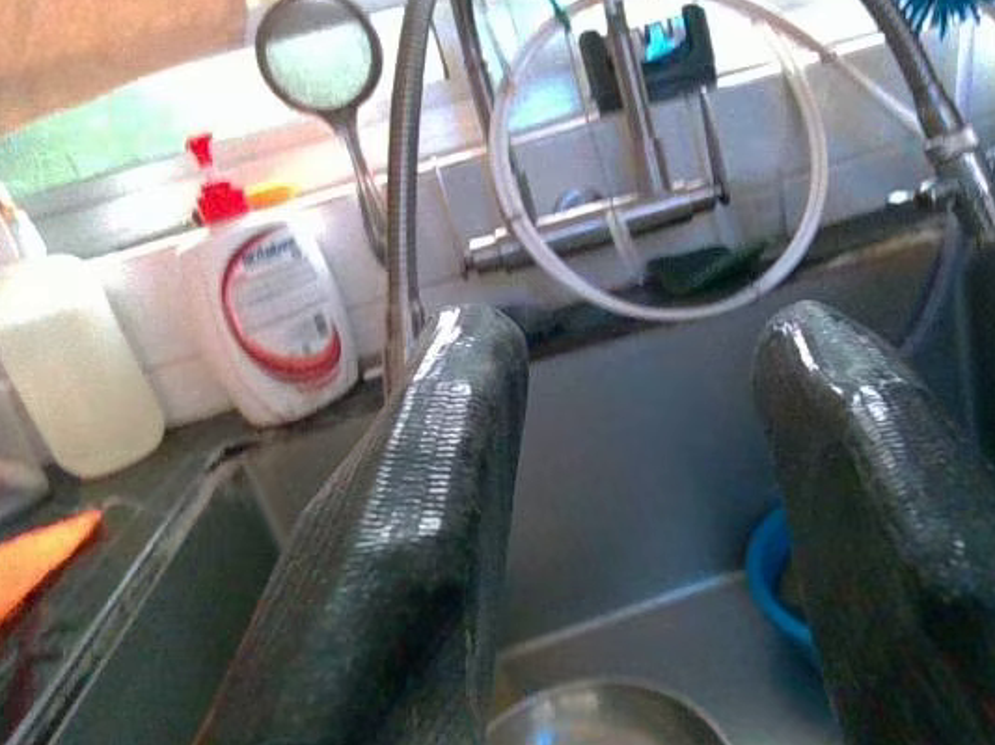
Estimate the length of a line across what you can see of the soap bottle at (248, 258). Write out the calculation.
Real span ≈ 18.7 cm
Endpoints: (205, 135), (304, 416)
Span in the image = √((304 - 205)² + (416 - 135)²) = 298 px
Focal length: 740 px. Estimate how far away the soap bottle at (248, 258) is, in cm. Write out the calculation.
Depth = focal length × real span / span in the image = 740 × 18.7 / 298 = 46.4 cm
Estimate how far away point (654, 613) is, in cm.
53.5
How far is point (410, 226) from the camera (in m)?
0.337
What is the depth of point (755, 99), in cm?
52.8
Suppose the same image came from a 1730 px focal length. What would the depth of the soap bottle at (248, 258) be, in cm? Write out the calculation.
Depth = focal length × real span / span in the image = 1730 × 18.7 / 298 = 108.6 cm
